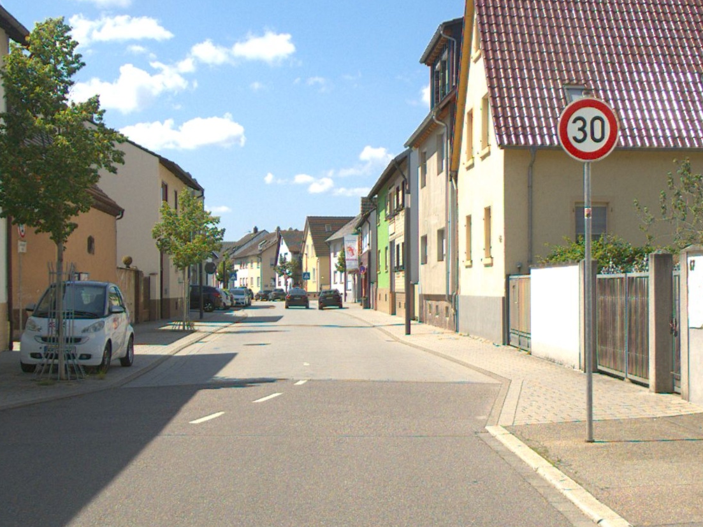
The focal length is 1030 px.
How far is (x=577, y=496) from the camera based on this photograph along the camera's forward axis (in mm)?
7577

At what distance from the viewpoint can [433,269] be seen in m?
38.1

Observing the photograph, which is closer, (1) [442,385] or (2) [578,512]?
(2) [578,512]

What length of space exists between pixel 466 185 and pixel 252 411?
20258mm

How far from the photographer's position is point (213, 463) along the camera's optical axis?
8998mm

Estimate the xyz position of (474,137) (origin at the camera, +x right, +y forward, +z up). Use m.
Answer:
(3.64, 30.45, 3.55)

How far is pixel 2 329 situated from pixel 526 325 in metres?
11.9

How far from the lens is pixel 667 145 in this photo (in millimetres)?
26210

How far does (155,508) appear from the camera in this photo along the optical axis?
281 inches

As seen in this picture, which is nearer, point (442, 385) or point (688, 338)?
point (688, 338)

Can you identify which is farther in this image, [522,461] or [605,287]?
[605,287]

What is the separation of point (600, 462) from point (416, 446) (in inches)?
73.5

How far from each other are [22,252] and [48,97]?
1281 cm

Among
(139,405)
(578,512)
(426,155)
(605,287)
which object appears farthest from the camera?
(426,155)

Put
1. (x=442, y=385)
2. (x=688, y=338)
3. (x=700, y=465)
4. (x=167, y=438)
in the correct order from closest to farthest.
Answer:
(x=700, y=465) < (x=167, y=438) < (x=688, y=338) < (x=442, y=385)

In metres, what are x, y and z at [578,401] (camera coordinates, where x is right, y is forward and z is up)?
(2.87, 12.90, -1.66)

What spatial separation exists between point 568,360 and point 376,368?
11.5ft

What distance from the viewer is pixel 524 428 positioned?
1102 centimetres

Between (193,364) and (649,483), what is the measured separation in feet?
44.8

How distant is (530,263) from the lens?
2599 centimetres

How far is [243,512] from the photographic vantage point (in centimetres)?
698

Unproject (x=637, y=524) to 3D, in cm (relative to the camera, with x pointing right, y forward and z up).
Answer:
(186, 665, -162)

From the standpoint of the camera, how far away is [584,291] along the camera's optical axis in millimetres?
17763
